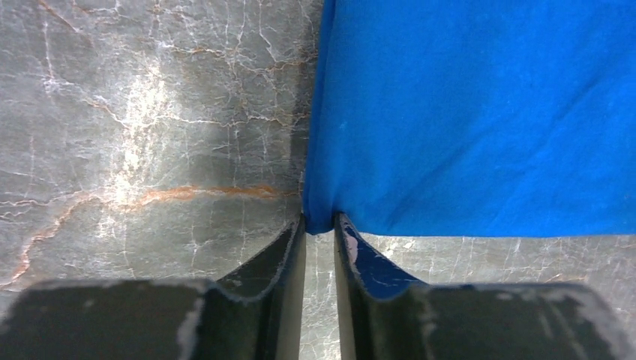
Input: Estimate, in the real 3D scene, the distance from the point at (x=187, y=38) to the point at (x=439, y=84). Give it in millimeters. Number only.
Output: 108
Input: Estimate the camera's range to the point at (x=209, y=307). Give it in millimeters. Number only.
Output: 33
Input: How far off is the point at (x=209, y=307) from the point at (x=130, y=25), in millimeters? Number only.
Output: 119
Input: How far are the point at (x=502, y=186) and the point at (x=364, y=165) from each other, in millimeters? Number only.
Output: 82
